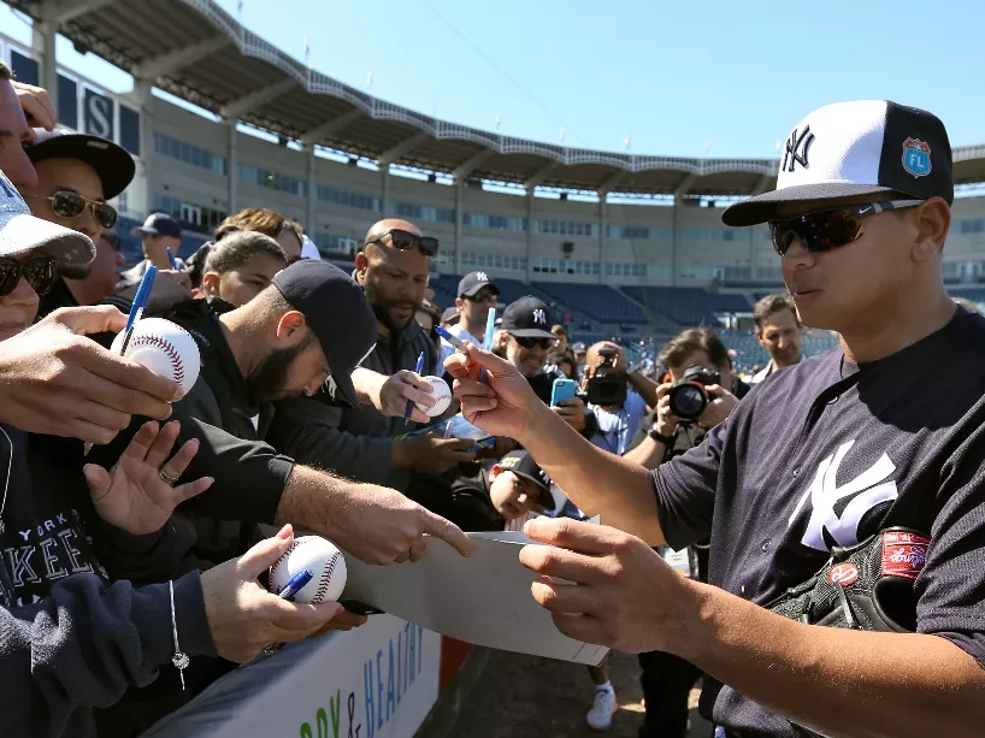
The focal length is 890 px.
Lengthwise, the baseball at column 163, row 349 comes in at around 3.0 inches.
